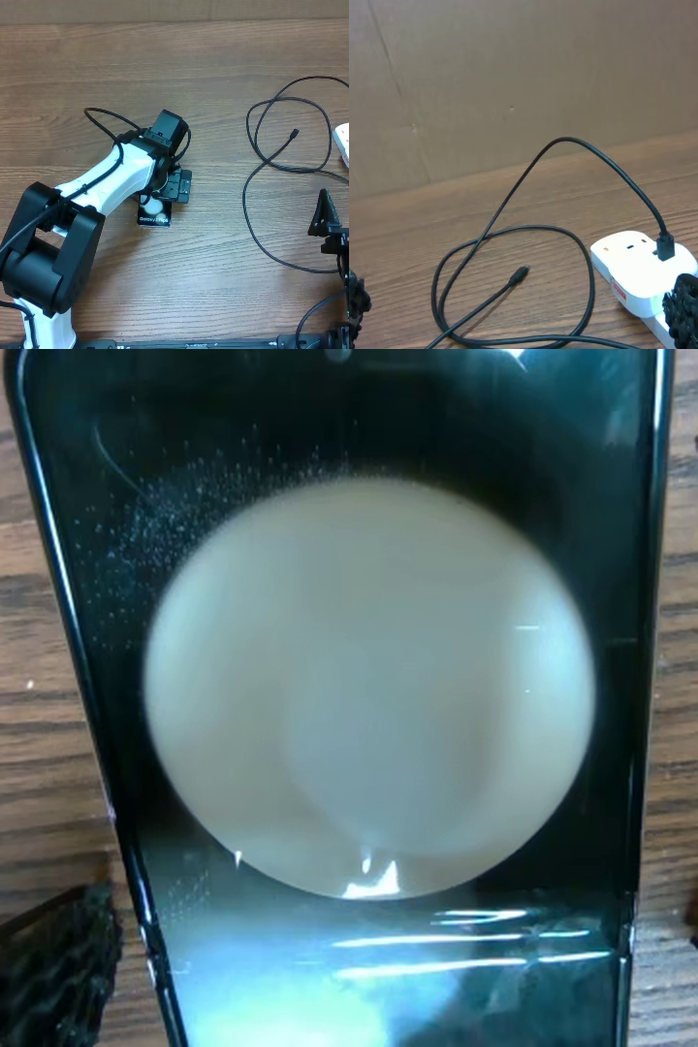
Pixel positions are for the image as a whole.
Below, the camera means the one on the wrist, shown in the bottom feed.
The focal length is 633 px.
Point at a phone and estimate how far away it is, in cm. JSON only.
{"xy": [358, 980], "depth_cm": 9.6}
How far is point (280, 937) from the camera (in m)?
0.09
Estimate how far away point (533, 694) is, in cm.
8.2
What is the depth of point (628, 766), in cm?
8.7
